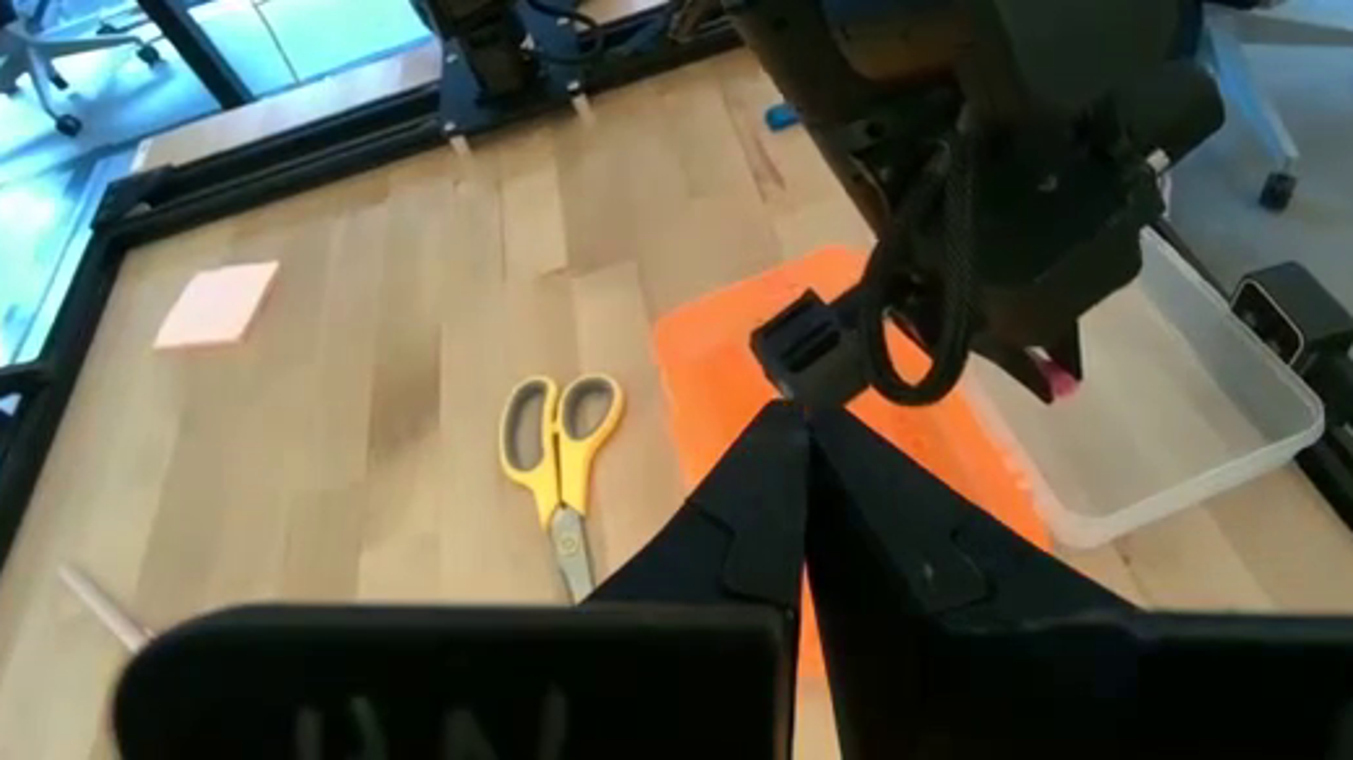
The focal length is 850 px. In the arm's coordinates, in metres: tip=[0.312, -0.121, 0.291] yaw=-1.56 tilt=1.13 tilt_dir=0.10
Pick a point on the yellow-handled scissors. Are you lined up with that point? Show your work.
Yellow-handled scissors: at (550, 435)
Spot straight below the gripper: below the picture
Offset right in the picture ≈ -0.174 m
Offset up in the picture ≈ 0.221 m
Picture right, in the arm's axes = (cos(yaw), sin(yaw)) = (cos(-1.56), sin(-1.56)) = (0.011, -1.000)
Picture up, in the arm's axes = (-sin(yaw), cos(yaw)) = (1.000, 0.011)
Move = offset right × picture right + offset up × picture up = -0.174 × (0.011, -1.000) + 0.221 × (1.000, 0.011) = (0.219, 0.176) m
New position = tip + move = (0.312, -0.121) + (0.219, 0.176) = (0.531, 0.055) m
Distance to move = √(0.219² + 0.176²) = 0.281 m
Lined up (within 0.02 m)? 0.281 ≥ 0.02, so no
